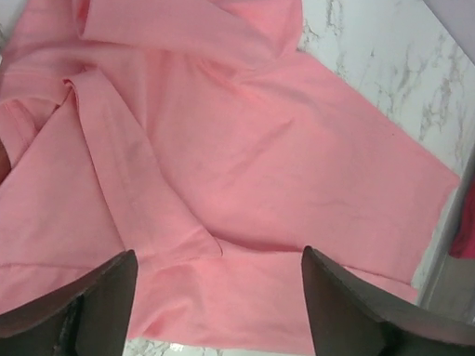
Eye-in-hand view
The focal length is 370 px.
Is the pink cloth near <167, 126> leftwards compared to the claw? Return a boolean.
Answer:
True
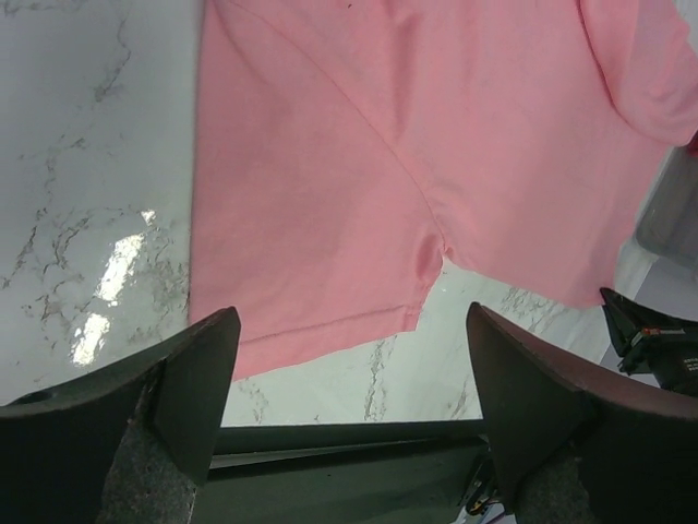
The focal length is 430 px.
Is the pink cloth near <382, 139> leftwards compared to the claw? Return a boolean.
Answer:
False
